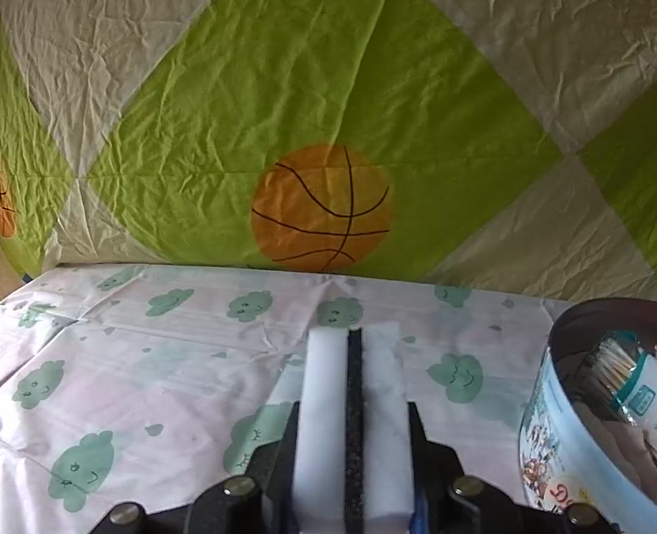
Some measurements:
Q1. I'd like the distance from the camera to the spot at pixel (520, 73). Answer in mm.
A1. Around 294 millimeters.

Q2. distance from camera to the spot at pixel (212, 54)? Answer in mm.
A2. Around 334 millimeters.

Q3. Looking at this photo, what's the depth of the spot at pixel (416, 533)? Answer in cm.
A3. Around 6.8 centimeters.

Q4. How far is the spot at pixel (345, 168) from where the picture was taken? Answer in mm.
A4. Around 362 millimeters.

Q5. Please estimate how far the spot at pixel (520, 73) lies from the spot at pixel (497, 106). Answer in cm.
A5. Around 4.3 centimeters.

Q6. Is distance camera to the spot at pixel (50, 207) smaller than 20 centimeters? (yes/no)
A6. No.

